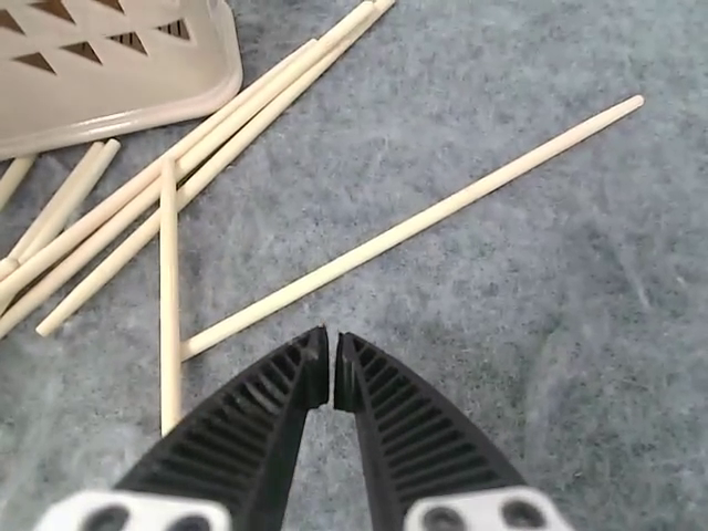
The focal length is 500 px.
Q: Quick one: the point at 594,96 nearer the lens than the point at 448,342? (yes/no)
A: no
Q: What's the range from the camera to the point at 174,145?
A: 7.8 inches
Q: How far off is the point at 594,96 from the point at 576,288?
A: 3.4 inches
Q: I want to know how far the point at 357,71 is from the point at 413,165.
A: 2.1 inches
